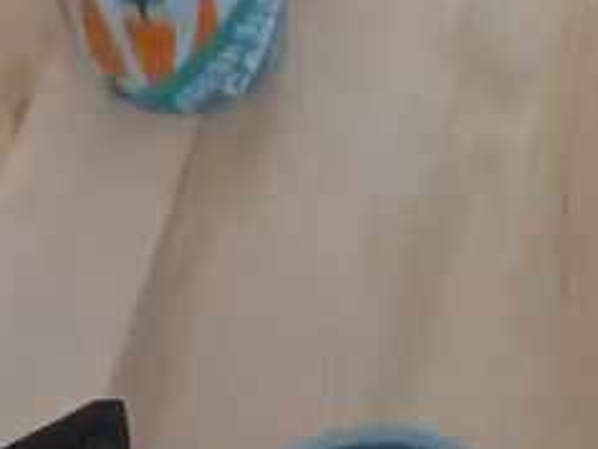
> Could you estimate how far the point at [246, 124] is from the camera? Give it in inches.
Approx. 9.2 inches.
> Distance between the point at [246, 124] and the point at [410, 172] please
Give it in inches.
Approx. 1.9 inches.
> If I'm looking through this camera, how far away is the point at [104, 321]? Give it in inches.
Approx. 8.2 inches.
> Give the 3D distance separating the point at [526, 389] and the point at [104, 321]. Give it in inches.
Approx. 4.2 inches.
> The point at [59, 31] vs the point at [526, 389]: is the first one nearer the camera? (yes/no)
No.
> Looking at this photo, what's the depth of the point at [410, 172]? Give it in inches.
Approx. 9.0 inches.
